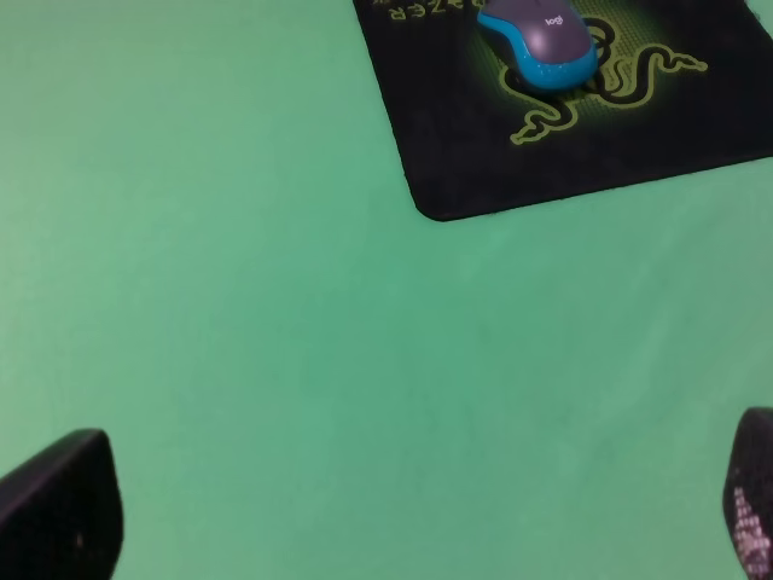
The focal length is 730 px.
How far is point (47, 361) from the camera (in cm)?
39.2
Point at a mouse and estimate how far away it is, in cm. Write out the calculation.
Location: (538, 36)
Endpoints: (490, 46), (594, 46)
Span in the image = 594 − 490 = 104 px
Physical span ≈ 7.1 cm
Depth = focal length × physical span ÷ span in the image = 730 × 7.1 ÷ 104 = 49.8 cm
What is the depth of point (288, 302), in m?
0.415
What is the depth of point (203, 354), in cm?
39.6
